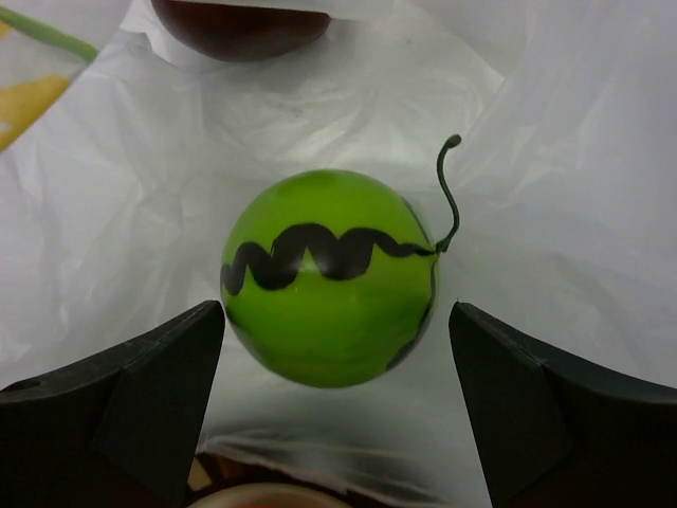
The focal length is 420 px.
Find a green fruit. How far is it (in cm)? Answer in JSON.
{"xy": [329, 279], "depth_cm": 11.8}
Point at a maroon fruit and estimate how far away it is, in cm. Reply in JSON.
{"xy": [238, 21], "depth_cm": 17.3}
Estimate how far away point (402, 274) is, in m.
0.12
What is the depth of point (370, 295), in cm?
12.0
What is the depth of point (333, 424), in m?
0.19
